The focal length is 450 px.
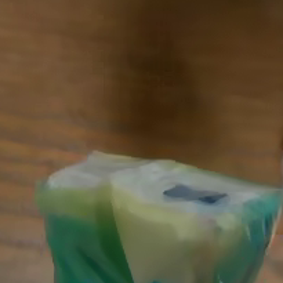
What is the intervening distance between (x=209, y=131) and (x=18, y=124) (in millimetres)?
91

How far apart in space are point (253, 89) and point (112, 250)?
0.473ft

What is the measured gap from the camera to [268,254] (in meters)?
0.217

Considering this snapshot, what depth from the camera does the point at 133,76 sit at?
22.0cm

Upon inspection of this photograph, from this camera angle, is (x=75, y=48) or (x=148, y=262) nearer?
(x=148, y=262)

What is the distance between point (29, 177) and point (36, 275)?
0.047m

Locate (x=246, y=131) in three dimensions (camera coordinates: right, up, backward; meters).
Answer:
(0.052, 0.005, -0.219)

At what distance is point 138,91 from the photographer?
220mm

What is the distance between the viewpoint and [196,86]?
220mm

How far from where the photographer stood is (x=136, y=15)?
22.1cm

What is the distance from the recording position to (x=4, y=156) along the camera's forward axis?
0.218m

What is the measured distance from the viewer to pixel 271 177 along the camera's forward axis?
21.8cm

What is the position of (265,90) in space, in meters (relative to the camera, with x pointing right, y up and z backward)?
(0.062, 0.025, -0.220)

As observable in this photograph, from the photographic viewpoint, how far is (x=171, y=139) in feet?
0.718

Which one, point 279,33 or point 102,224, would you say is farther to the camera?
point 279,33

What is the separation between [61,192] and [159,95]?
0.405ft

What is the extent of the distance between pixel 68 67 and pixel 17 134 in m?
0.040

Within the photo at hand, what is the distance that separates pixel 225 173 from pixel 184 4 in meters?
0.084

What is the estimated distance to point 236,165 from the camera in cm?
21.8

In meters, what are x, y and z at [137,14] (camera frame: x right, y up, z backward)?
(-0.001, 0.061, -0.221)
